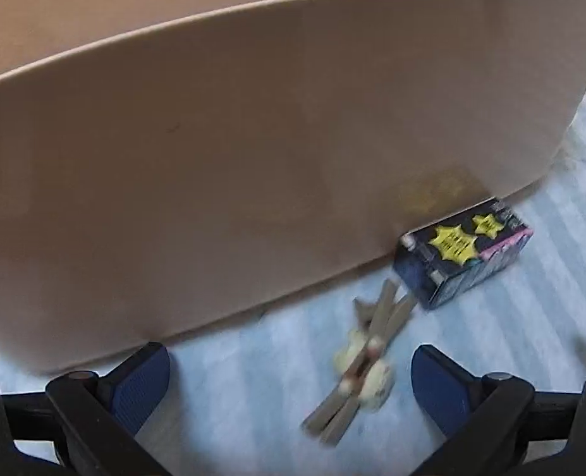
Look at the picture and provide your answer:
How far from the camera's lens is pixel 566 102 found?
0.545ft

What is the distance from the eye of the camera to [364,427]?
0.485 ft

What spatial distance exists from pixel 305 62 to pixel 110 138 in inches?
1.69

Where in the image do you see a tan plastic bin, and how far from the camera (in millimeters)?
(197, 128), 96 millimeters

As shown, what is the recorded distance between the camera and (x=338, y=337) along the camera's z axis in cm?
17.0

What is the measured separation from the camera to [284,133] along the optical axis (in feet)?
0.354

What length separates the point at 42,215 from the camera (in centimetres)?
9.6

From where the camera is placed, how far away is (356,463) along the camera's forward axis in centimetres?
14.0

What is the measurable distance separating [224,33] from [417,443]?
13.5 centimetres

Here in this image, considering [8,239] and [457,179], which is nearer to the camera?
[8,239]

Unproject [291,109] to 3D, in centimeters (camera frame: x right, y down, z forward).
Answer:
(0.0, -2.9, 10.3)

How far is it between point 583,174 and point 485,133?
0.413ft

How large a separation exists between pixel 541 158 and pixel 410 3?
0.439ft

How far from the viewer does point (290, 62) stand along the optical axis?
9.3 cm

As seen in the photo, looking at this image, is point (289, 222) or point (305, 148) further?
point (289, 222)

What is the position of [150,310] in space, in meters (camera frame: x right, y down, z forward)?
(-0.044, 0.023, 0.142)

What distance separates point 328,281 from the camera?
0.185m
